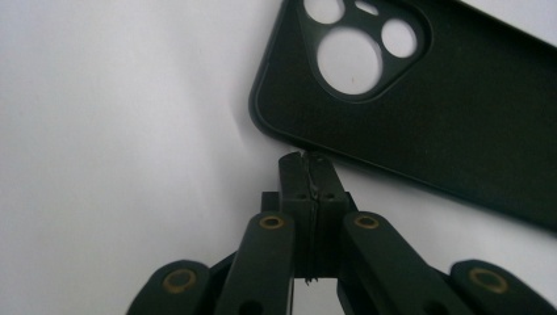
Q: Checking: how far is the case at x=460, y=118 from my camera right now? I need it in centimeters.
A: ~12.4 centimetres.
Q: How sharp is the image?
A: Slightly soft and grainy.
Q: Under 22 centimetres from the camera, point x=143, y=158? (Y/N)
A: Y.
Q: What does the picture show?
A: A closed dark gripper points toward a black phone case with camera cutouts lying on a plain white surface.
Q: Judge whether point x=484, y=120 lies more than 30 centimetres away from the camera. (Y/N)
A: N.
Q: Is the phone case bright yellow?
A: No, it's black.
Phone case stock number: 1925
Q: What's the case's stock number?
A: The phone case's stock number is 1925.
